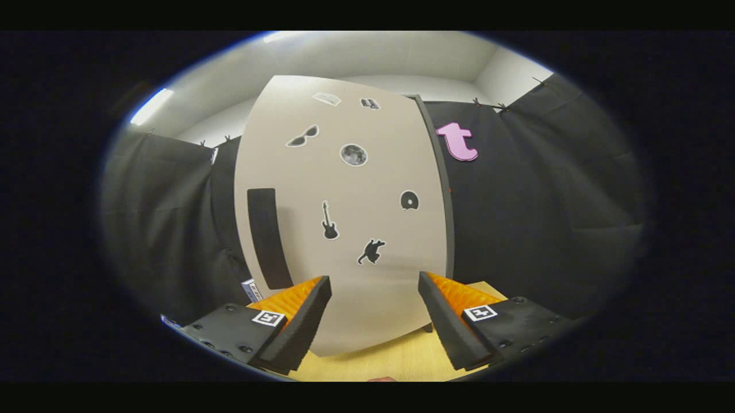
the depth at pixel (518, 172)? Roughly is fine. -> roughly 786 mm
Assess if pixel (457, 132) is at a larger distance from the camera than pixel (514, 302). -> yes
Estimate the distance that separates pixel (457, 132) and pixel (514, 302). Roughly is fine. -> roughly 1012 mm
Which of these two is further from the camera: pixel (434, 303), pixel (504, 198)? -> pixel (504, 198)
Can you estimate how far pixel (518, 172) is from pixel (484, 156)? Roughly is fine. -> roughly 237 mm
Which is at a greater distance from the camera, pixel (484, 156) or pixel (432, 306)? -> pixel (484, 156)
